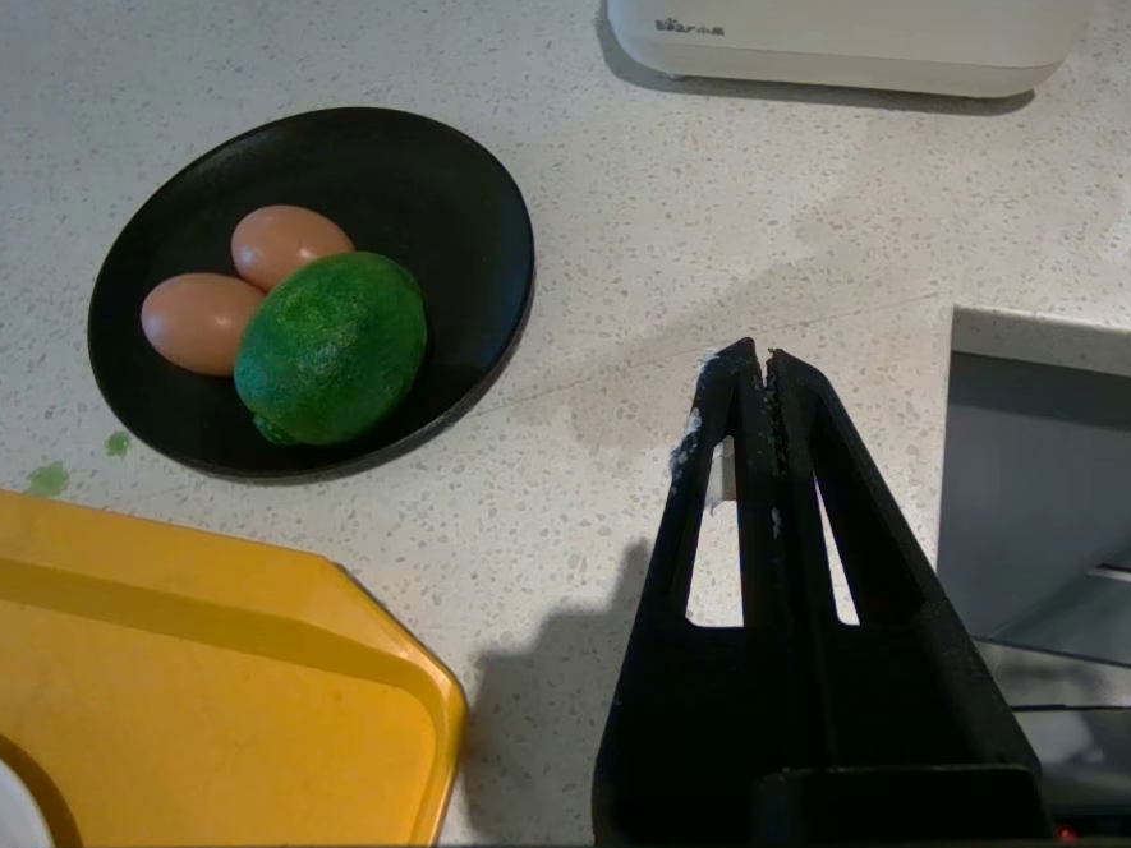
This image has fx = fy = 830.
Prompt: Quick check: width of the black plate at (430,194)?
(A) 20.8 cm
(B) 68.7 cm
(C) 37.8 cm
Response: A

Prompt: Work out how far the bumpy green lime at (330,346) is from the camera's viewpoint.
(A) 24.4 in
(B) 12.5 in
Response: B

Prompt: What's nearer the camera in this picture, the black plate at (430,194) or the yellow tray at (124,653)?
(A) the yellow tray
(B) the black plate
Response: A

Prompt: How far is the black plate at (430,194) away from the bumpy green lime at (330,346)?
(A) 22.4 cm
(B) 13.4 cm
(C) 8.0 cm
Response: B

